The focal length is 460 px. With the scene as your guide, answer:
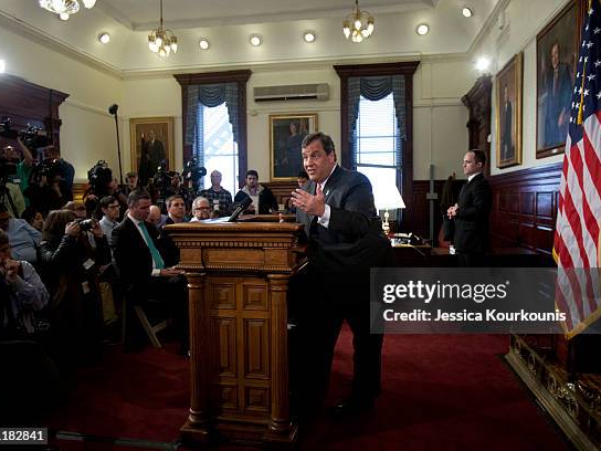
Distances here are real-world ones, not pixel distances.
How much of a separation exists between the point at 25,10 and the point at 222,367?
707 cm

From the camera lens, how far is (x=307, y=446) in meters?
2.18

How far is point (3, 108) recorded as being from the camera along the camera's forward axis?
658 cm

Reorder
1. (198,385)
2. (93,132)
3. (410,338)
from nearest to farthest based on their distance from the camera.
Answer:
1. (198,385)
2. (410,338)
3. (93,132)

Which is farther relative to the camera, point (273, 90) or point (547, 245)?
point (273, 90)

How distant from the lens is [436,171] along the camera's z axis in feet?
28.2

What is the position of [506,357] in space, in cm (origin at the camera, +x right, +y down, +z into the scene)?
(154, 99, 339)

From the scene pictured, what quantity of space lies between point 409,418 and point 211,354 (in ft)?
3.76

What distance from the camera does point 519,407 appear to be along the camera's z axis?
258cm

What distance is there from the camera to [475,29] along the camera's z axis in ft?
24.9

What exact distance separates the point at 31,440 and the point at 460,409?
85.5 inches

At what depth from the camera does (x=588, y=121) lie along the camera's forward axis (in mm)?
2748

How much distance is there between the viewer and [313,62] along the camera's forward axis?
8.87m

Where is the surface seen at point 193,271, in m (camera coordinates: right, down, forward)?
(-0.49, 0.21, 2.09)

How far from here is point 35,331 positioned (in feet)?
9.64

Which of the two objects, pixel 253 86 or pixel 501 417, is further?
pixel 253 86

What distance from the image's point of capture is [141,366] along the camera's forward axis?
10.9 ft

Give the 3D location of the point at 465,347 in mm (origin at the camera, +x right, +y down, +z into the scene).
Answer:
(1334, 985, 3666)

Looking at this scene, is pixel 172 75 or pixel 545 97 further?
pixel 172 75

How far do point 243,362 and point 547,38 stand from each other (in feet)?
13.8

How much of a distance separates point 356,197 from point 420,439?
1.24 meters

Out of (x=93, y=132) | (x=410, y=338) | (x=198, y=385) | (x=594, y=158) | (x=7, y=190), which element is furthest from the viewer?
(x=93, y=132)

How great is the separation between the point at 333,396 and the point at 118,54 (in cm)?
880
